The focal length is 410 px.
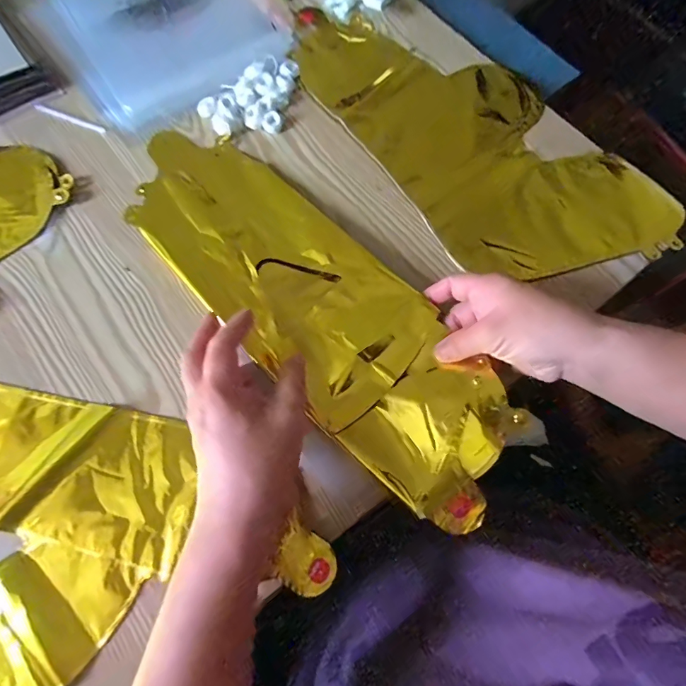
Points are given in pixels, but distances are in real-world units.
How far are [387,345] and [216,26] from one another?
43.7 cm

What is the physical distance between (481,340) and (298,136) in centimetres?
28.8

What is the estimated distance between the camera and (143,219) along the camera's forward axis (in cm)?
37.9

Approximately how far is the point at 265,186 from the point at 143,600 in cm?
35.4

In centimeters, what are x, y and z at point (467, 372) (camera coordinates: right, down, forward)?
(9.6, 2.3, 31.7)

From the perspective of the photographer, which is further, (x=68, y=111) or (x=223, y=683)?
(x=68, y=111)

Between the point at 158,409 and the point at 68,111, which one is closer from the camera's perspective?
the point at 158,409

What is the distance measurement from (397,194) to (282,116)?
14.9cm

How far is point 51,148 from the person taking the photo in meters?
0.412

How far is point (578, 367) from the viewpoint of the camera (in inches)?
10.93

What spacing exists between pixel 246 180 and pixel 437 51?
282 mm

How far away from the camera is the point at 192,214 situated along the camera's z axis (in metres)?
0.383

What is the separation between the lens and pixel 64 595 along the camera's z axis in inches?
11.16

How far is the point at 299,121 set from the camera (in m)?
0.434

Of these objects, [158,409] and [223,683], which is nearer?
[223,683]

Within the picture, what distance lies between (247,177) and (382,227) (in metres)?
0.140

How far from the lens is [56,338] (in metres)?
0.352

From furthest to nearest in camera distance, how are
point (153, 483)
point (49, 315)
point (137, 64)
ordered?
point (137, 64)
point (49, 315)
point (153, 483)

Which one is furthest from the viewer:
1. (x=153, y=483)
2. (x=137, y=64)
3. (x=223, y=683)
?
(x=137, y=64)

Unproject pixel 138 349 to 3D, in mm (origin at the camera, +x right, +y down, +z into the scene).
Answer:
(-175, 5, 351)

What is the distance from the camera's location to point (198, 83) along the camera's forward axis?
492 mm

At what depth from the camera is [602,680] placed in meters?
0.186

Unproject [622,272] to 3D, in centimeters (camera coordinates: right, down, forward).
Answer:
(25.8, -6.5, 38.1)
